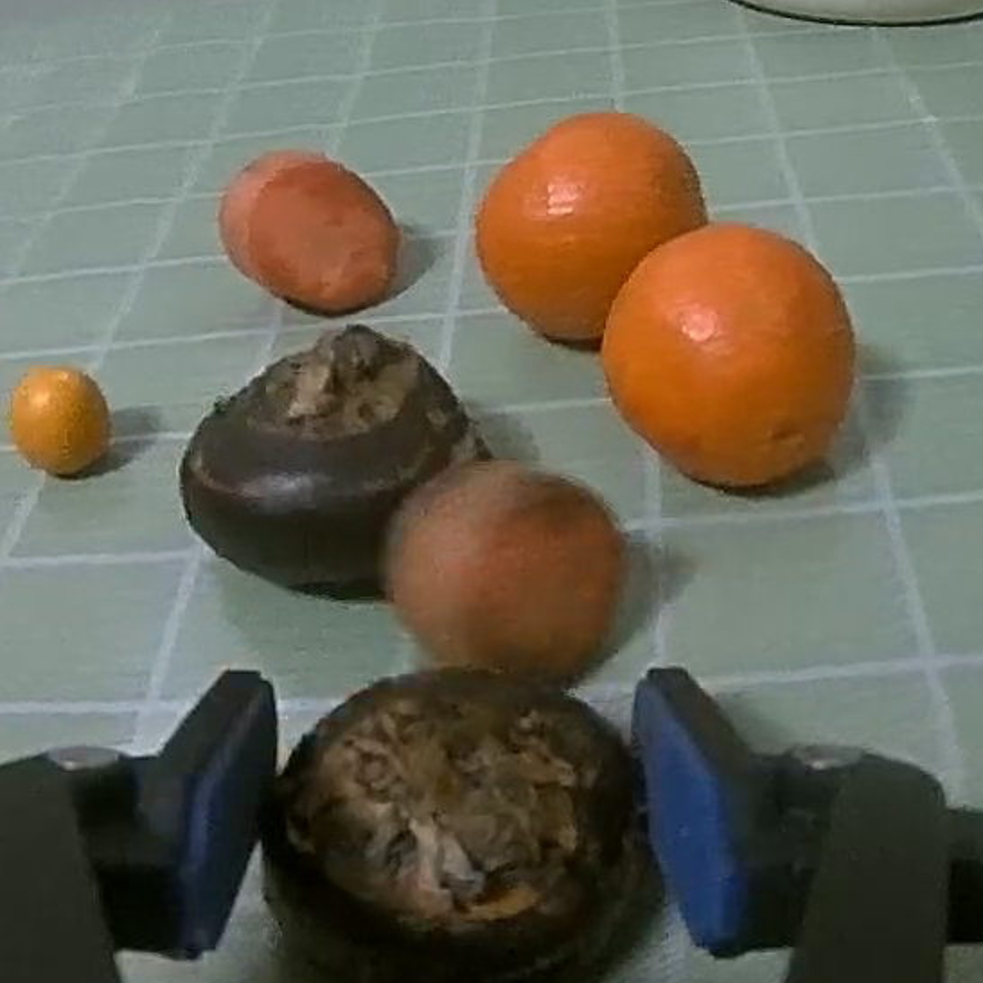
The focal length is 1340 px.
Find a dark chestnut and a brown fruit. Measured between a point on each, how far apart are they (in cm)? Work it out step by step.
Dark chestnut: at (453, 840), depth ≈ 11.8 cm
Brown fruit: at (504, 556), depth ≈ 16.7 cm
Gap across the image ≈ 2.1 cm
Depth gap = 16.7 - 11.8 = 4.9 cm
Distance = sqrt(gap across the image^2 + depth gap^2) = sqrt(2.1^2 + 4.9^2) = 5.3 cm
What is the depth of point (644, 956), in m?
0.139
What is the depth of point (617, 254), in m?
0.225
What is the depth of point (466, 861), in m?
0.117
